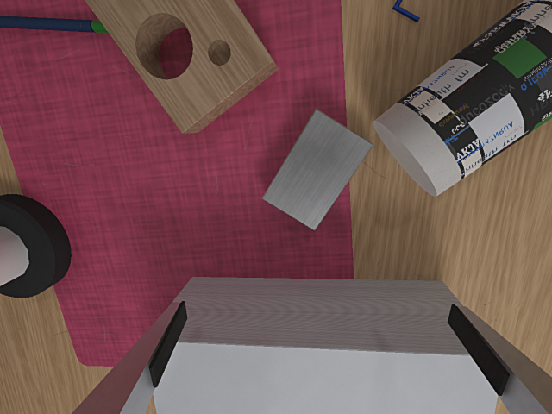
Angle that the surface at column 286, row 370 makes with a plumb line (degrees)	90
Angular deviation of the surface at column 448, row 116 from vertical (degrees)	68
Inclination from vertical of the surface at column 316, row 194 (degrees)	90
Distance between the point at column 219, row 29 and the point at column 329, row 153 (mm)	99
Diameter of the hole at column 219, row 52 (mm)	14
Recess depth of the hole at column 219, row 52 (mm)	8
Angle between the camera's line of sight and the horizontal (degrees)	73
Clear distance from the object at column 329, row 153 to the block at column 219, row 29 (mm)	37
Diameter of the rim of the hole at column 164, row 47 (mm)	37
